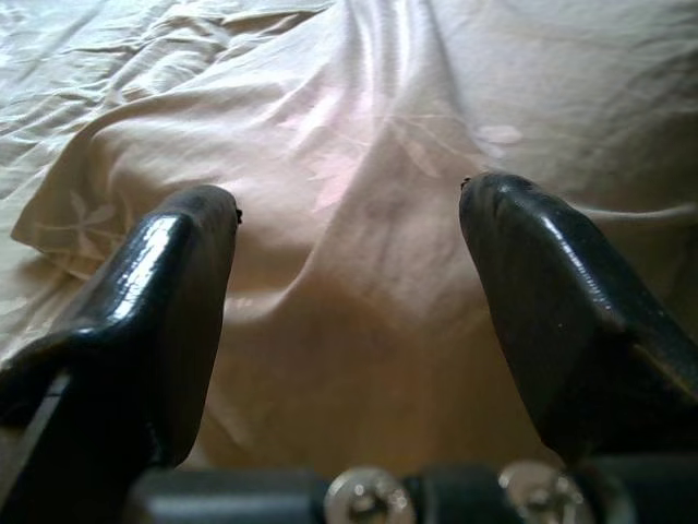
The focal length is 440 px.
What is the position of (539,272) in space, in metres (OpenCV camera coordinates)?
(0.029, 0.002, 0.067)

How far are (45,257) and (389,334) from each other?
14.18 inches

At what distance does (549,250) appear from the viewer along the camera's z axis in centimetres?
6.4

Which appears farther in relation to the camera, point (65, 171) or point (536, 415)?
point (65, 171)

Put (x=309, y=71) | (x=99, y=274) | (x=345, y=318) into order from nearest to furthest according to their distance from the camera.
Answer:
(x=99, y=274) < (x=345, y=318) < (x=309, y=71)

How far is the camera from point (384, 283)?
0.174 meters

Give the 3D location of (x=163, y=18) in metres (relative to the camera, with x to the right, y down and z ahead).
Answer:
(-0.305, -0.389, 0.708)

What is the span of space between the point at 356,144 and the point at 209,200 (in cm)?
16.5

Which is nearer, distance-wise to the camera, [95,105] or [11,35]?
[95,105]

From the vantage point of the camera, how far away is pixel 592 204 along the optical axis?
194 mm

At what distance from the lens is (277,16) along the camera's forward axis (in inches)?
25.76

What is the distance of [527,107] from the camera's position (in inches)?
8.99

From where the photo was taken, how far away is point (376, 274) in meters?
0.176

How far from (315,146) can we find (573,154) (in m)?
0.133

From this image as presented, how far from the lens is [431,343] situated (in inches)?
6.53

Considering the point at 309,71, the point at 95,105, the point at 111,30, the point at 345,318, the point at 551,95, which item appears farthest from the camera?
the point at 111,30

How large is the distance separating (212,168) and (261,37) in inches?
17.67

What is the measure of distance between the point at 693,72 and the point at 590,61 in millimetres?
59

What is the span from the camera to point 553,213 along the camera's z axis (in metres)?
0.069

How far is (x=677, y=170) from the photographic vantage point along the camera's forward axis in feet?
0.762

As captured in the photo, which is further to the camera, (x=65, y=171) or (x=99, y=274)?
(x=65, y=171)

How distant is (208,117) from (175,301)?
0.270 meters

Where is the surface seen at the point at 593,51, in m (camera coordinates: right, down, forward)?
(0.144, -0.122, 0.259)
